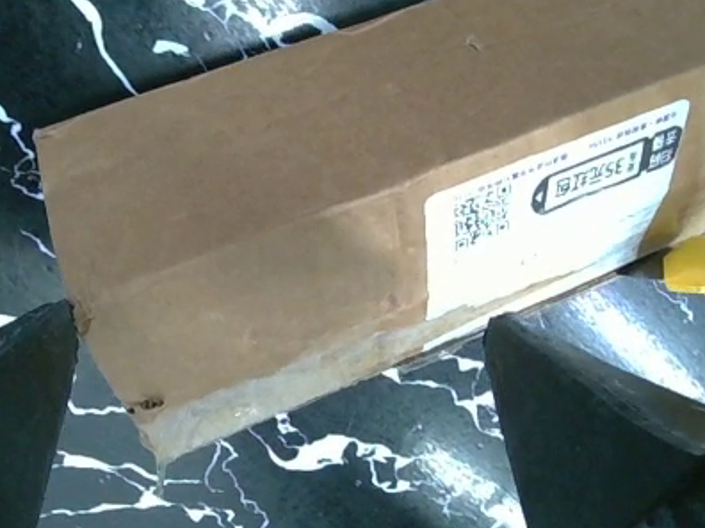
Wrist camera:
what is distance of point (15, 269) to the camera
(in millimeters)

225 mm.

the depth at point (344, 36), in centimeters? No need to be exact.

21 cm.

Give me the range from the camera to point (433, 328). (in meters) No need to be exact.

0.19 m.

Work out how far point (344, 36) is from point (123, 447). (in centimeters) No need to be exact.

17 cm.

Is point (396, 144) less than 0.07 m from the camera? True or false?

False.

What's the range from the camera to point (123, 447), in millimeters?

260 mm.

